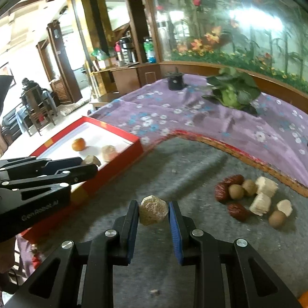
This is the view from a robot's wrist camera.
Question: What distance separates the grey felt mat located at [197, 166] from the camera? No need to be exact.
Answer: 22 centimeters

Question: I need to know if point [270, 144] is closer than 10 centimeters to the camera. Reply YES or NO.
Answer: NO

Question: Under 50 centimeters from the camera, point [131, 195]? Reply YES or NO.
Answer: YES

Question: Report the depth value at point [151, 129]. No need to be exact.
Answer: 32 centimeters

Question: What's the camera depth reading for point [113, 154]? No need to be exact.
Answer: 25 centimeters

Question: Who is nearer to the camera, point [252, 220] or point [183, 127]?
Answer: point [252, 220]

